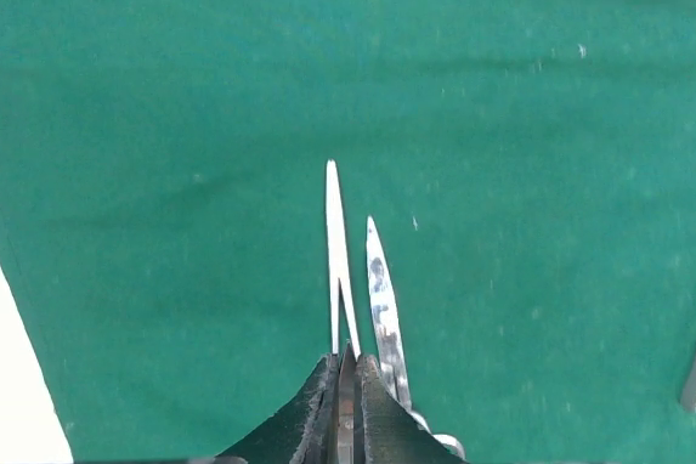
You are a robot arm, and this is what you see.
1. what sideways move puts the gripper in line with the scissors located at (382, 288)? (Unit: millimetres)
right by 10 millimeters
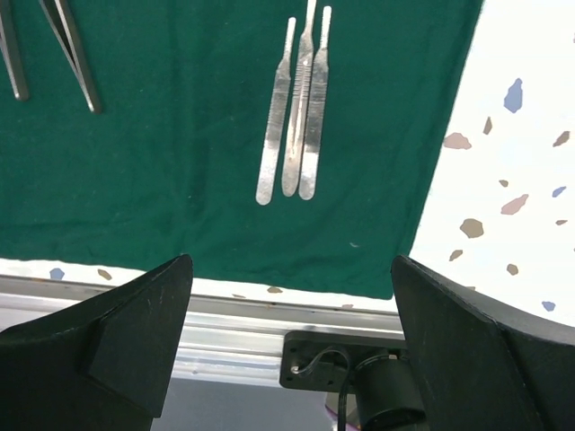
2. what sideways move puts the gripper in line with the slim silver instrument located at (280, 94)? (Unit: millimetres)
left by 8 millimeters
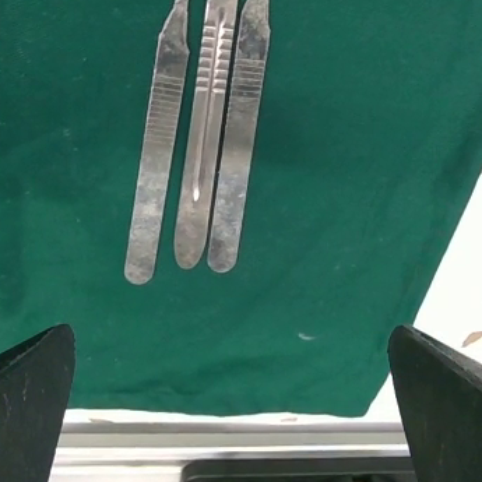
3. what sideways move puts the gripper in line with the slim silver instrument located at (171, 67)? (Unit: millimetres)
left by 18 millimeters
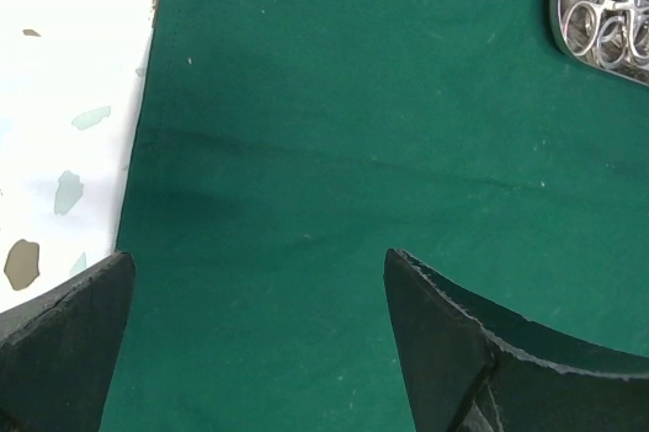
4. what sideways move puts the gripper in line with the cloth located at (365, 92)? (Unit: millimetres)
right by 44 millimeters
